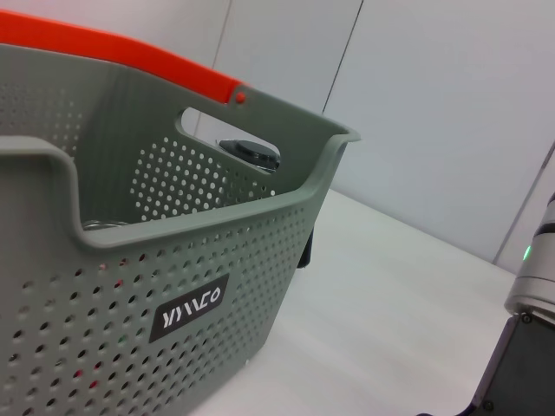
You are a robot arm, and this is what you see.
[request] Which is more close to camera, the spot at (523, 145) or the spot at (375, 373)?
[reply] the spot at (375, 373)
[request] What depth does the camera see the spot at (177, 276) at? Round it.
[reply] ~25 cm
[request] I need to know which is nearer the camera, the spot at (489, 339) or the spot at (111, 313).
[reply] the spot at (111, 313)
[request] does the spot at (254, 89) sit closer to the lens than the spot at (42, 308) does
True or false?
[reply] false
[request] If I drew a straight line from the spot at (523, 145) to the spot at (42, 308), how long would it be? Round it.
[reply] ~80 cm
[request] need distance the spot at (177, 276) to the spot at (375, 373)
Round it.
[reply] ~27 cm
